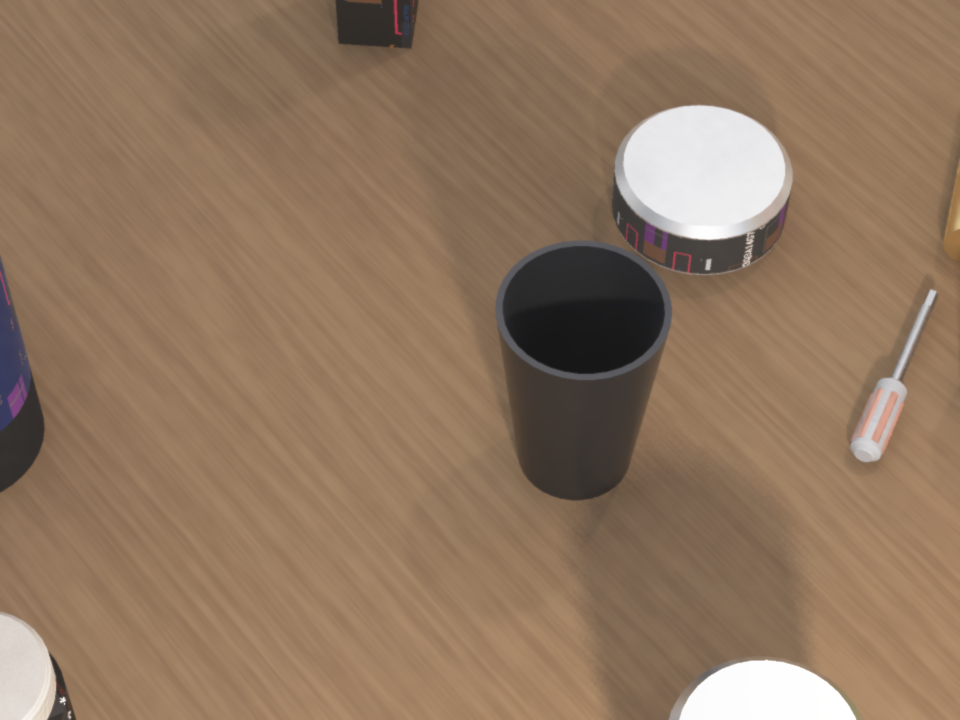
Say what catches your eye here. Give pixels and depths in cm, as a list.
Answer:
- can (701, 189): 104.8 cm

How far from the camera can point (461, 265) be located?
106.5 cm

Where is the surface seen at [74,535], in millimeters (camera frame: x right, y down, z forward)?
(-178, 77, 973)

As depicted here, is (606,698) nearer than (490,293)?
Yes

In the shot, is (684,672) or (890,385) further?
(890,385)

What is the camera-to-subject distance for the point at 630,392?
35.98 inches

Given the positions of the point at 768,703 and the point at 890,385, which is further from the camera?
the point at 890,385

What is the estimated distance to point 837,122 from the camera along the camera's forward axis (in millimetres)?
1121

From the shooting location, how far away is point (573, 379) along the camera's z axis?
894 millimetres

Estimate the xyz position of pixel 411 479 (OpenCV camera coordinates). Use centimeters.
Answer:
(-3.1, 5.3, 99.1)

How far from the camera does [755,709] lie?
2.626 feet

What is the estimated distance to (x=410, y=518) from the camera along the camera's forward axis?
979 mm

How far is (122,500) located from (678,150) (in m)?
0.31

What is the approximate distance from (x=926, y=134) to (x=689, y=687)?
413mm

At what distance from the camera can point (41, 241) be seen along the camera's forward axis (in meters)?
1.07

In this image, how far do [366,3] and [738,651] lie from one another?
395mm

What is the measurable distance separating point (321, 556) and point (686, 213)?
23.8 centimetres

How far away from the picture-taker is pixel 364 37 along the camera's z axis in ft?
3.76
